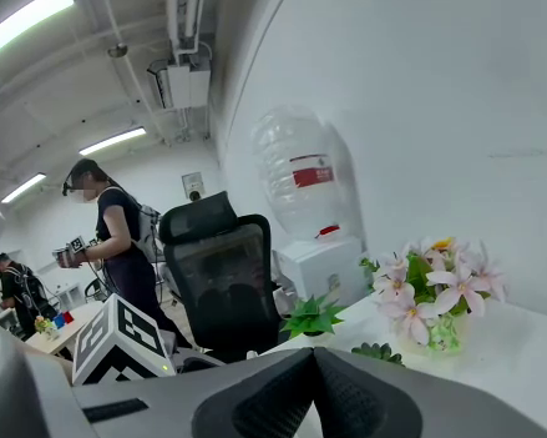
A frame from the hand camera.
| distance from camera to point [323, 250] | 62.6 centimeters |
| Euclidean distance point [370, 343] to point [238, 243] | 62.5 centimeters |
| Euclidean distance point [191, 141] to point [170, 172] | 84.5 centimeters |
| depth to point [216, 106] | 316.3 centimeters |
